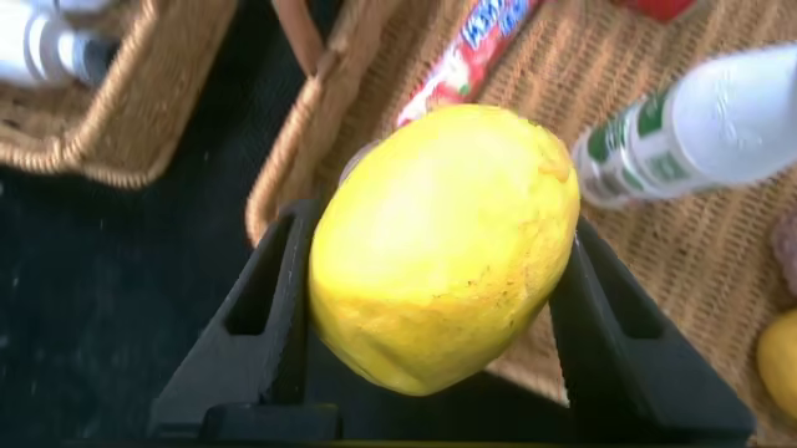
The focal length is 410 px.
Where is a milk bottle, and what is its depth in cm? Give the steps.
Pixel: (697, 125)
Endpoints: (680, 78), (702, 189)
Size in the image = sqrt((702 - 680)**2 + (189 - 78)**2) = 113 px
Real size ~ 4.5 cm
Depth = focal length * real size / size in the image = 410 * 4.5 / 113 = 16.3 cm
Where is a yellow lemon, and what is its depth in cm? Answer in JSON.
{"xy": [442, 243], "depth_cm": 8.5}
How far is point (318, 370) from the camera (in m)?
0.247
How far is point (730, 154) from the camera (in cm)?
14.4
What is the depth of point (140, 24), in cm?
18.1
